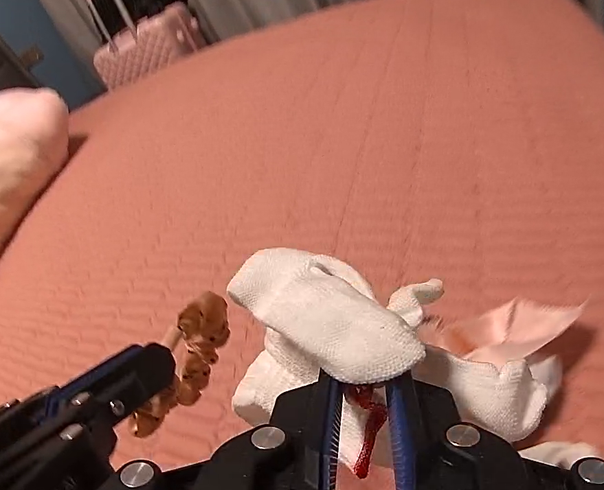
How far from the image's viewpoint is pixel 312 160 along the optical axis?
0.497 metres

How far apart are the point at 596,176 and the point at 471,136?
0.474 feet

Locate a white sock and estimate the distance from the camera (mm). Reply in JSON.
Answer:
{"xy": [334, 324], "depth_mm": 108}

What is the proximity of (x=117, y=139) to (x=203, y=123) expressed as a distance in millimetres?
328

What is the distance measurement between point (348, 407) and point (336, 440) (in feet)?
0.108

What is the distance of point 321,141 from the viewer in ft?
1.708

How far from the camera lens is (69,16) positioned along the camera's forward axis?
1718mm

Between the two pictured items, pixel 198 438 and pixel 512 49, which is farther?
pixel 512 49

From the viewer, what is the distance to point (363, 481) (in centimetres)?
23.0

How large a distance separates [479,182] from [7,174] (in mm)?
1004

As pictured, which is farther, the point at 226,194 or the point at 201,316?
the point at 226,194

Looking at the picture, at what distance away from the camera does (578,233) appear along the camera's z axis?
0.934ft

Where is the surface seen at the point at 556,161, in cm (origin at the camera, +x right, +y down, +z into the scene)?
(23.9, -8.2, 34.5)

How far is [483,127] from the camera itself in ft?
1.387

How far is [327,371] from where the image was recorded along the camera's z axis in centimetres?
10.7

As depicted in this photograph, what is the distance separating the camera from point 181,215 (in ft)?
1.762

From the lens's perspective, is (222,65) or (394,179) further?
(222,65)

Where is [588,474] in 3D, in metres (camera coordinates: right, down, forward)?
(0.052, 0.043, 0.057)
